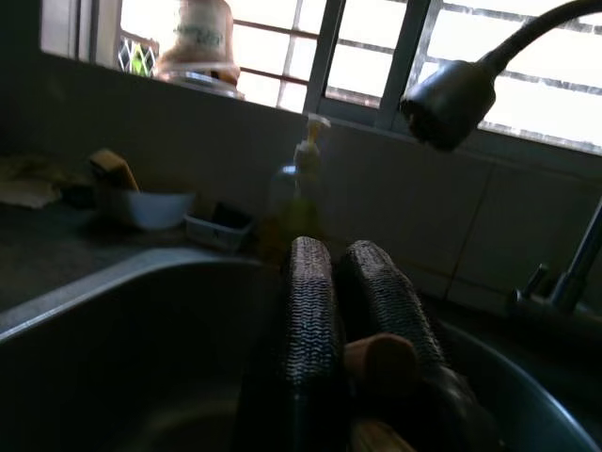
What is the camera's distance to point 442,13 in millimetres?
537

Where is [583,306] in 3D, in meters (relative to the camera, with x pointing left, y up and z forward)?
(-0.276, -0.083, 0.374)

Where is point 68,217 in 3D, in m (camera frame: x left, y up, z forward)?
(0.297, 0.006, 0.483)

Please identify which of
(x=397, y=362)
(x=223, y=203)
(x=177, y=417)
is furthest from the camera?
(x=223, y=203)

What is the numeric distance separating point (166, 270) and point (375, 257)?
0.372m

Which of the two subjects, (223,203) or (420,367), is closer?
(420,367)

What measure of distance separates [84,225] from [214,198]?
0.562ft

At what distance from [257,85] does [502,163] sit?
0.551 m

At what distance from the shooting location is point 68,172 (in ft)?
1.983

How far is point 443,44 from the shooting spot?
0.545 meters

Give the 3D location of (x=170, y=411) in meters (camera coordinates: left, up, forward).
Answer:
(0.155, -0.222, 0.447)

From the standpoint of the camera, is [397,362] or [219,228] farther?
[219,228]

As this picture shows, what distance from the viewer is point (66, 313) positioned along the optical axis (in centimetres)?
30.9

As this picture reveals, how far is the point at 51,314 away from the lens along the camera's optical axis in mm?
298

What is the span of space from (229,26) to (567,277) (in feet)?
2.496

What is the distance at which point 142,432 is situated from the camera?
1.363 feet

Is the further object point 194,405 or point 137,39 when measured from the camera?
point 137,39

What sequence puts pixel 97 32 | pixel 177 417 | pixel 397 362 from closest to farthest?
pixel 397 362, pixel 177 417, pixel 97 32

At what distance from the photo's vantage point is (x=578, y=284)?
36.0 centimetres

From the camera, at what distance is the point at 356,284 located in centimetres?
7.7

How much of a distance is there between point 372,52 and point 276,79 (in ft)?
0.995

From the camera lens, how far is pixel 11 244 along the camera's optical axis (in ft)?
1.263
